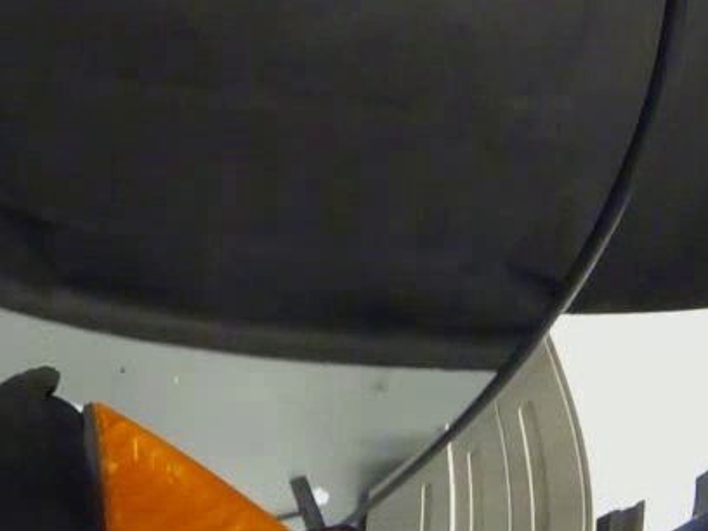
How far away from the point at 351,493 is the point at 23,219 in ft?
2.814

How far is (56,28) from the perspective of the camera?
641 millimetres

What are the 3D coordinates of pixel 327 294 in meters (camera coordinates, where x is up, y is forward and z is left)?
(-0.057, 1.028, 0.048)

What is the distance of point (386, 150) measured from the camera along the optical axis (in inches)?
34.43

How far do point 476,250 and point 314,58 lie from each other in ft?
1.663

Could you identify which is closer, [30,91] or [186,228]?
[30,91]

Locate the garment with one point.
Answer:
[6,458]

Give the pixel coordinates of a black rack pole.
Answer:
(649, 108)

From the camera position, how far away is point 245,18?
2.299ft

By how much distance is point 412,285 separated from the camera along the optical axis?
105.7cm

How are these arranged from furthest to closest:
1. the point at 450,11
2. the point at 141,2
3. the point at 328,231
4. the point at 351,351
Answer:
1. the point at 351,351
2. the point at 328,231
3. the point at 450,11
4. the point at 141,2

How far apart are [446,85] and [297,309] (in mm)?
511

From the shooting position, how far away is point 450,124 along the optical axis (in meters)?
0.876

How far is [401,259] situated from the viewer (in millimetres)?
1015

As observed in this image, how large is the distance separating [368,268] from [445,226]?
0.522 ft

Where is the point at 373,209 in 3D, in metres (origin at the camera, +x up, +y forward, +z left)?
(0.102, 0.935, -0.034)

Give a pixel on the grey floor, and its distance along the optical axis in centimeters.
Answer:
[196,387], 98.1 centimeters

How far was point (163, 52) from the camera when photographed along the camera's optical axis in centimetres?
70.2

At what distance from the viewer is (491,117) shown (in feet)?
2.909

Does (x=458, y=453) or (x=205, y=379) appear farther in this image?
(x=205, y=379)
